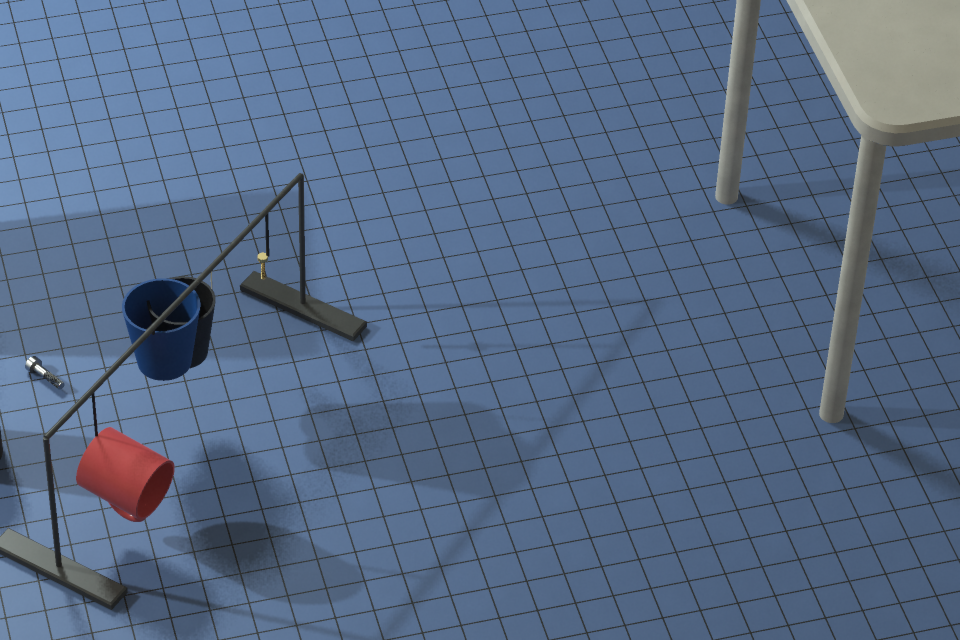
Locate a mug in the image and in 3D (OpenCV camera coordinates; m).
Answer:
(125, 474), at (-0.378, 0.165, 3.345)

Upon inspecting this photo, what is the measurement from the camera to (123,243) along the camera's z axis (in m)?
3.788

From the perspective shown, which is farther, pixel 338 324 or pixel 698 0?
pixel 698 0

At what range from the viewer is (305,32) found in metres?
4.077

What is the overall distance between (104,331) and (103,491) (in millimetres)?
365

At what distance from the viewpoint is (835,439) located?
11.781 ft

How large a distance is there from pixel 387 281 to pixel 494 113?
0.334 meters

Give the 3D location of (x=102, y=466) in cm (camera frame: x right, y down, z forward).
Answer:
(-40.3, 15.6, 335.3)

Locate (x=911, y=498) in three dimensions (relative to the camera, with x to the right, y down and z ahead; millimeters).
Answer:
(485, 201, 3530)

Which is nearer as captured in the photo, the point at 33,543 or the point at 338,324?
the point at 33,543

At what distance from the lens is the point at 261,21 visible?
4.091m

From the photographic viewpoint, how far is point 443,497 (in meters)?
3.511

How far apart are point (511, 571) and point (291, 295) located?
0.486 meters

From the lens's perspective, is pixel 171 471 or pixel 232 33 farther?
pixel 232 33

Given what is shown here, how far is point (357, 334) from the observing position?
12.075ft

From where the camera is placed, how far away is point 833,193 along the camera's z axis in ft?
12.749

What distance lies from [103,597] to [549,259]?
2.420 ft

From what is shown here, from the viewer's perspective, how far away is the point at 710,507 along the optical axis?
351.2cm
